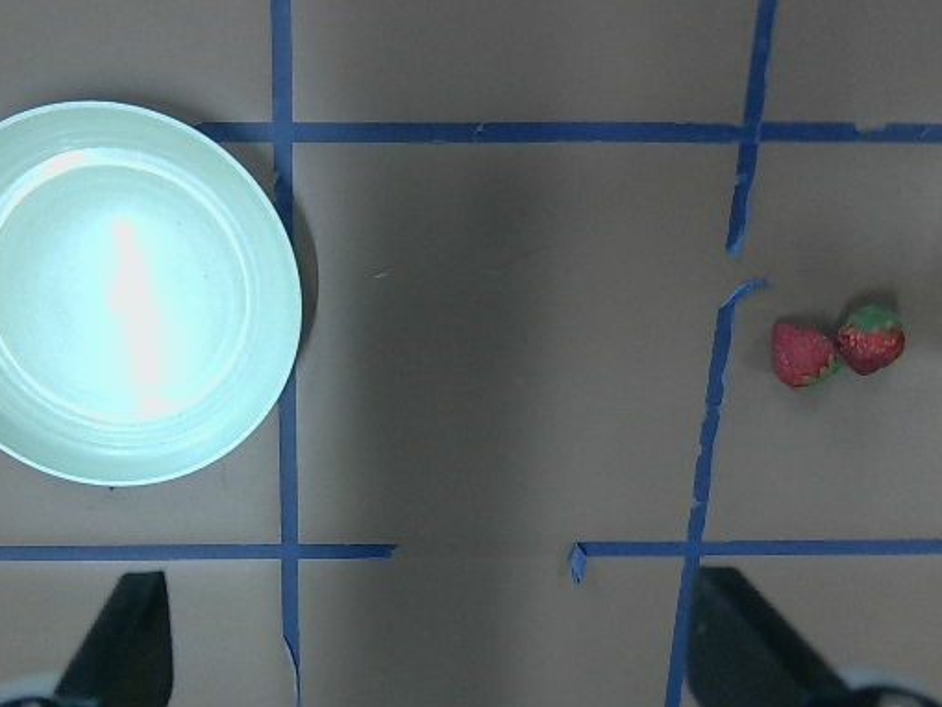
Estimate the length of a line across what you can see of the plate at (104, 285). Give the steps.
True span ≈ 19.7 cm
Edges: (104, 102), (104, 483)
Span in pixels = 483 - 102 = 381 px
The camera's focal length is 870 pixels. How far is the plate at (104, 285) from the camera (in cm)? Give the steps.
Depth = focal length * true span / span in pixels = 870 * 19.7 / 381 = 45.0 cm
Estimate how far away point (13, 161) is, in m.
0.426
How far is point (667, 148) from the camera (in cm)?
44.4
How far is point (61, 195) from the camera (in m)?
0.440
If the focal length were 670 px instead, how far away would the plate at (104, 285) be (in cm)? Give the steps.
Depth = focal length * true span / span in pixels = 670 * 19.7 / 381 = 34.6 cm
